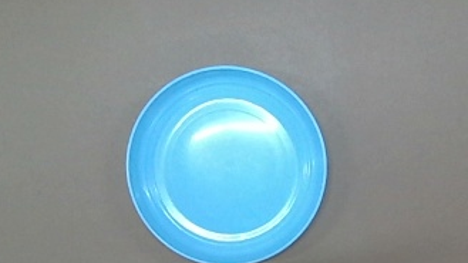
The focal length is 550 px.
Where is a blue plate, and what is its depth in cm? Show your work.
Position in the image: (226, 154)
Opposite edges: (127, 167), (326, 167)
Apparent size = 326 - 127 = 199 px
Real size ≈ 19.6 cm
Depth = focal length · real size / apparent size = 550 · 19.6 / 199 = 54.2 cm
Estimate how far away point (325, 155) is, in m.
0.544
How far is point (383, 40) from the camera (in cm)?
55.7
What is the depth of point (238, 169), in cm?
55.9
